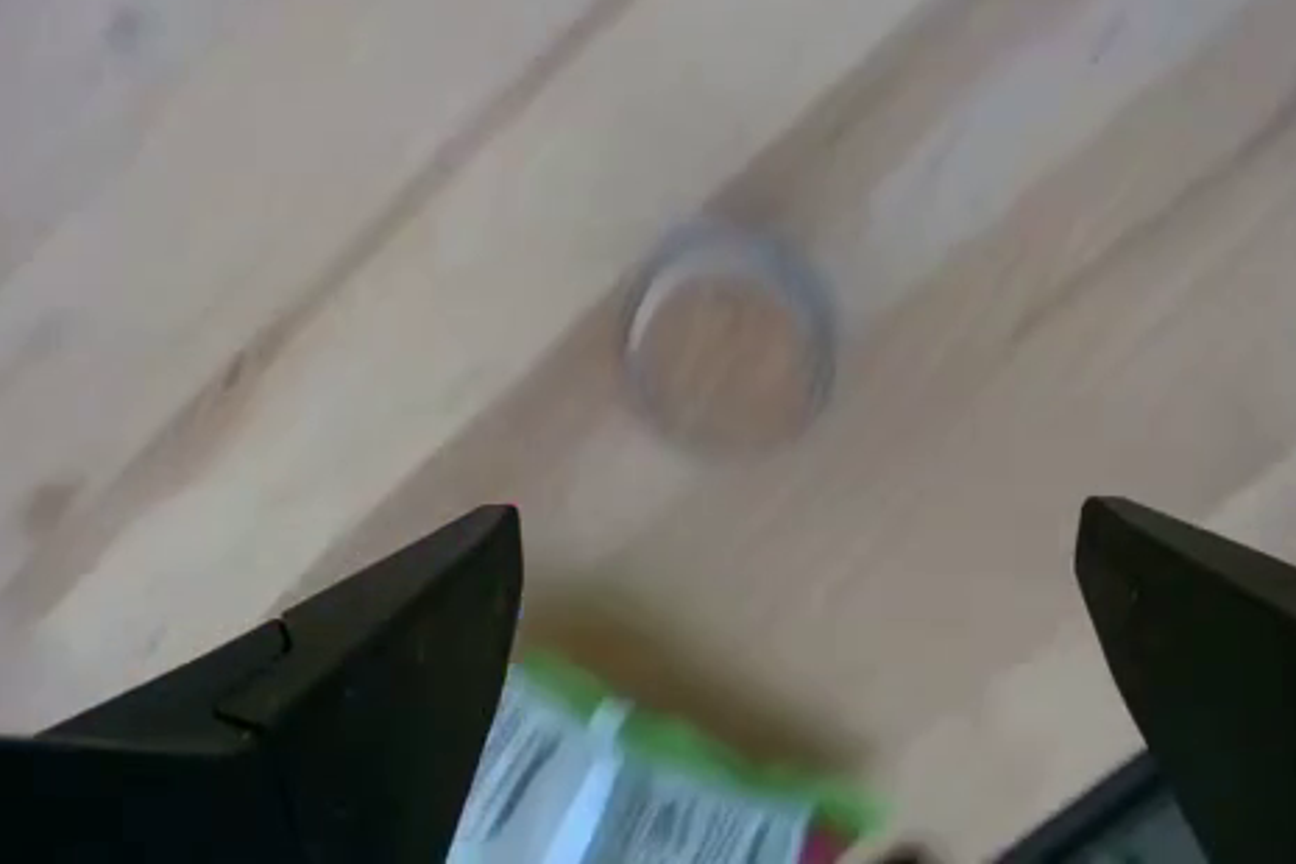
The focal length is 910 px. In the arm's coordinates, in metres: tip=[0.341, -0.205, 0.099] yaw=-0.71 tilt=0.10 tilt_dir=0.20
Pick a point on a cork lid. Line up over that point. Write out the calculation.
Cork lid: at (726, 374)
Where the gripper would land: (729, 335)
Offset right in the image ~ -0.001 m
Offset up in the image ~ -0.010 m
Image right, in the arm's axes = (cos(yaw), sin(yaw)) = (cos(-0.71), sin(-0.71)) = (0.758, -0.652)
Image up, in the arm's axes = (-sin(yaw), cos(yaw)) = (0.652, 0.758)
Move = offset right * image right + offset up * image up = -0.001 * (0.758, -0.652) + (-0.010) * (0.652, 0.758) = (-0.007, -0.007) m
New position = tip + move = (0.341, -0.205) + (-0.007, -0.007) = (0.334, -0.212) m
Distance to move = sqrt((-0.007)**2 + (-0.007)**2) = 0.010 m
Lined up before the move (within 0.02 m)? 0.010 < 0.02, so yes
